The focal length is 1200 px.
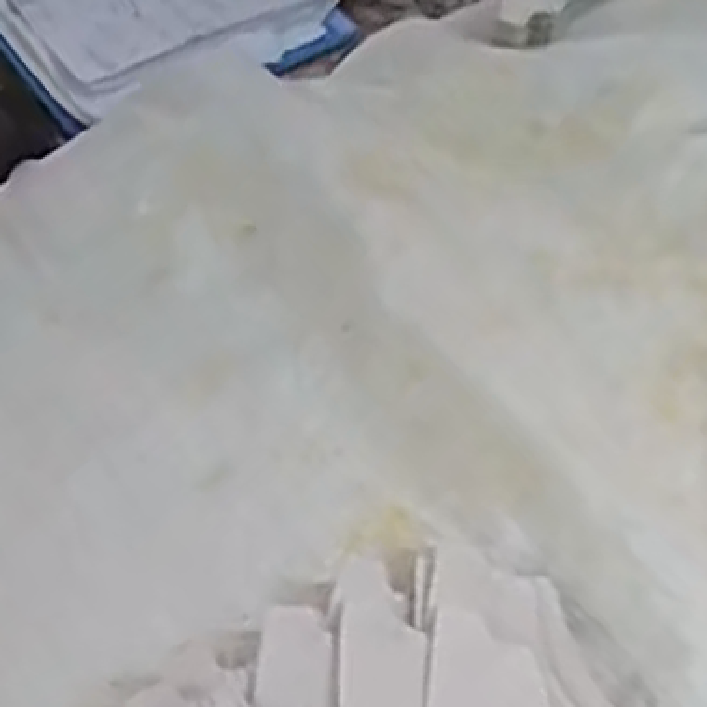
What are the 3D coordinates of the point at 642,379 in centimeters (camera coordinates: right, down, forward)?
(9.4, 0.8, 40.0)

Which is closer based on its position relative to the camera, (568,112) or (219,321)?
(219,321)

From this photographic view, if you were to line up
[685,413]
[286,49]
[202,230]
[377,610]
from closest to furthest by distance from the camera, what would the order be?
[377,610] < [685,413] < [202,230] < [286,49]

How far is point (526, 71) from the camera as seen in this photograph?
0.53 meters

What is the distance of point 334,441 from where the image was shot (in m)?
0.39

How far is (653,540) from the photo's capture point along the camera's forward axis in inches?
13.81

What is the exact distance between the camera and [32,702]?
0.33m

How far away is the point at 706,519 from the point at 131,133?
0.880 ft

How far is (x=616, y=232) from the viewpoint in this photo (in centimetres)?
45.3

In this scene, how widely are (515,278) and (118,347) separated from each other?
0.14 meters

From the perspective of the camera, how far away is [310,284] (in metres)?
0.43

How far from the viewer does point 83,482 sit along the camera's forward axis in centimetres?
37.6

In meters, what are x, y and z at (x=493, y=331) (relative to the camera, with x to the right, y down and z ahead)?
(0.047, -0.008, 0.410)

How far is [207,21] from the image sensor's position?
56.6 centimetres

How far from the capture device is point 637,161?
0.47 m

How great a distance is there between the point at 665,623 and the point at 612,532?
31 millimetres

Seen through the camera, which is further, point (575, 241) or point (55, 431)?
point (575, 241)

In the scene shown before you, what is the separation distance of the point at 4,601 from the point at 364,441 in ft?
0.40

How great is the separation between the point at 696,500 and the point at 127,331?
0.653 ft

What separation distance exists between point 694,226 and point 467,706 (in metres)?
0.22

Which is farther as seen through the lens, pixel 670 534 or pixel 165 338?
pixel 165 338

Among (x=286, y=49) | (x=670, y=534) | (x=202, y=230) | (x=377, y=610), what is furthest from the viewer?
(x=286, y=49)

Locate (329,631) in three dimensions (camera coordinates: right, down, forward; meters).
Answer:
(-0.006, 0.072, 0.311)
